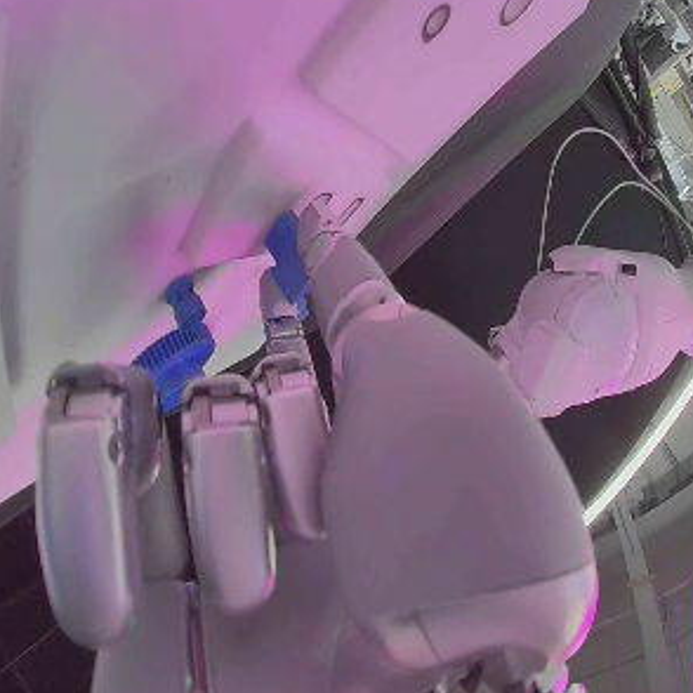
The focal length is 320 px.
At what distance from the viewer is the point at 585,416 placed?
0.96 m

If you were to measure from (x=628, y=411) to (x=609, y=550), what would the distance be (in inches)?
74.53

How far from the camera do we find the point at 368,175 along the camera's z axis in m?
0.16

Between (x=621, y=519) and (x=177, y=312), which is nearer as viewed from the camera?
(x=177, y=312)

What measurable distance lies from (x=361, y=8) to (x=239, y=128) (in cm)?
4.5

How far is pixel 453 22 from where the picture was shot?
86mm

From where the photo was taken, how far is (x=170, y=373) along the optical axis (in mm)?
157

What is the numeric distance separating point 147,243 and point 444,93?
5.57 inches

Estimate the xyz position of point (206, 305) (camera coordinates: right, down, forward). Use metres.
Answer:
(-0.077, -0.018, 0.165)

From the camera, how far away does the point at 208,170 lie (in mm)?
88

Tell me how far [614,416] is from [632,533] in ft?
5.83

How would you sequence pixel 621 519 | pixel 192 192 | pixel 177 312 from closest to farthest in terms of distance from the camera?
pixel 192 192 → pixel 177 312 → pixel 621 519

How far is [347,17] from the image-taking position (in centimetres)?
7.1

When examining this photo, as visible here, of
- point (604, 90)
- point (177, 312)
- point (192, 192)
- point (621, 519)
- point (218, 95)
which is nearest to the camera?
point (218, 95)

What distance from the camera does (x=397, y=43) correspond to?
84 millimetres

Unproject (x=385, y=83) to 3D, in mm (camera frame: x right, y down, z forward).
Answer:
(13, -76, 99)

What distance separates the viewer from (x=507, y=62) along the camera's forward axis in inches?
5.61

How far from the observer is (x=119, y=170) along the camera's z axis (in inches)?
2.47

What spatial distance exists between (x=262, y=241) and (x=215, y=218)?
0.03 m

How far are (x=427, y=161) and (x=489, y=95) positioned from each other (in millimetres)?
62

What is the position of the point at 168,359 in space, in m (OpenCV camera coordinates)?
(-0.093, 0.006, 0.151)

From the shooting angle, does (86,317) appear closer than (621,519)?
Yes

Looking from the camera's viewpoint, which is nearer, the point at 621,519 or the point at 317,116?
the point at 317,116
